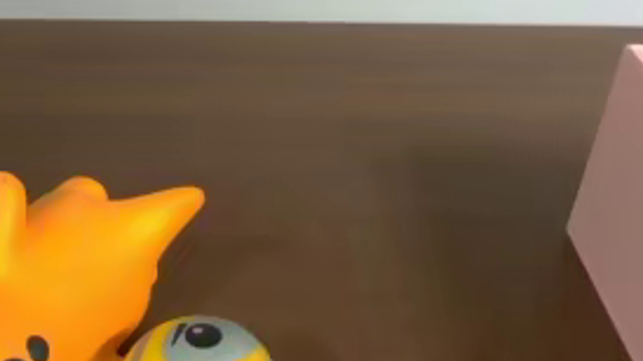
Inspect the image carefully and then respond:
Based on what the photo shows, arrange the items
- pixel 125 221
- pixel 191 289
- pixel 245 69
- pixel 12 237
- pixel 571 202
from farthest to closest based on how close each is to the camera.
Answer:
pixel 245 69
pixel 571 202
pixel 191 289
pixel 125 221
pixel 12 237

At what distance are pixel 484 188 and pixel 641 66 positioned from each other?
121 mm

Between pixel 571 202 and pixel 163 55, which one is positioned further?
pixel 163 55

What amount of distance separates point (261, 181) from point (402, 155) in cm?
8.9

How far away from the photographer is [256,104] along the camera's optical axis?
0.496 meters

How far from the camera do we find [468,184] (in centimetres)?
44.0

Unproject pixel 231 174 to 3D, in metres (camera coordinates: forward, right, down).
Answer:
(0.429, -0.052, -0.004)

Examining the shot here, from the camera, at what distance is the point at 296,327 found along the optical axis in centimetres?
33.6

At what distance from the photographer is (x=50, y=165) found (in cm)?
41.9

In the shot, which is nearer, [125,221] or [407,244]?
[125,221]

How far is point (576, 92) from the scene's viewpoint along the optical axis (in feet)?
1.788

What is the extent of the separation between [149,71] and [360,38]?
0.170 meters

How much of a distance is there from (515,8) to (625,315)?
0.344 m

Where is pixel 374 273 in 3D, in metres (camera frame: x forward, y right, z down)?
(0.370, 0.023, 0.043)

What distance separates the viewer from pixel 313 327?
33.8 centimetres

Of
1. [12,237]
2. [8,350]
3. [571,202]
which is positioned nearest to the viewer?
[8,350]

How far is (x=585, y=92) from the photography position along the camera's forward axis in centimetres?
54.6

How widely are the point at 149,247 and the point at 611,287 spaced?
0.205 m

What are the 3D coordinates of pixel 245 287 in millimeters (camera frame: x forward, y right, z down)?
(353, -36, 49)

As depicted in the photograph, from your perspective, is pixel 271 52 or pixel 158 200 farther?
pixel 271 52

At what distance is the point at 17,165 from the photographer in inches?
16.40

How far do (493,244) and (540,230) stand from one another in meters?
0.030

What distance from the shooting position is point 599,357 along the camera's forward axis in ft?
1.120
